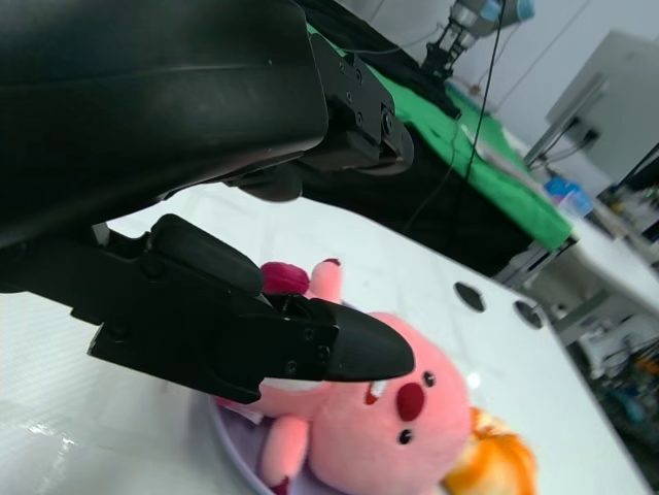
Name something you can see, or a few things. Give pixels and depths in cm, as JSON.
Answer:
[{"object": "plate", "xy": [232, 442], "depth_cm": 25.0}, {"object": "doll", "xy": [403, 411], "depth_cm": 24.1}]

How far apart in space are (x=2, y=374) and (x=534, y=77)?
2190 mm

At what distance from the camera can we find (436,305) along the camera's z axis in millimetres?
554

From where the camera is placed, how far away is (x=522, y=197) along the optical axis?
90.5cm

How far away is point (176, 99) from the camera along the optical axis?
0.06 meters

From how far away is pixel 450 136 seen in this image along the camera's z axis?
919mm

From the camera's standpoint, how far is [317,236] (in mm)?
514

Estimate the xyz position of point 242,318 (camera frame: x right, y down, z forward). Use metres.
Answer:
(-0.021, 0.016, 0.092)

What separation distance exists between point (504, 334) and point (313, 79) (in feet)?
1.97

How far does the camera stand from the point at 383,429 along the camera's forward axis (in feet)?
0.78

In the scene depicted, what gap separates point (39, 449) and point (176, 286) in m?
0.21

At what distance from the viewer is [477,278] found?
69.2 centimetres

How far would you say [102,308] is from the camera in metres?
0.08

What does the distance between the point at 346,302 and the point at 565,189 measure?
3.668ft

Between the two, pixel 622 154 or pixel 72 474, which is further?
pixel 622 154

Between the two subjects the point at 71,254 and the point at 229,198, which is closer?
the point at 71,254

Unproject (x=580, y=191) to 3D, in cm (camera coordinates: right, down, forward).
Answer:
(77.7, -17.8, 128.5)

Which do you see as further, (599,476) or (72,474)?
(599,476)
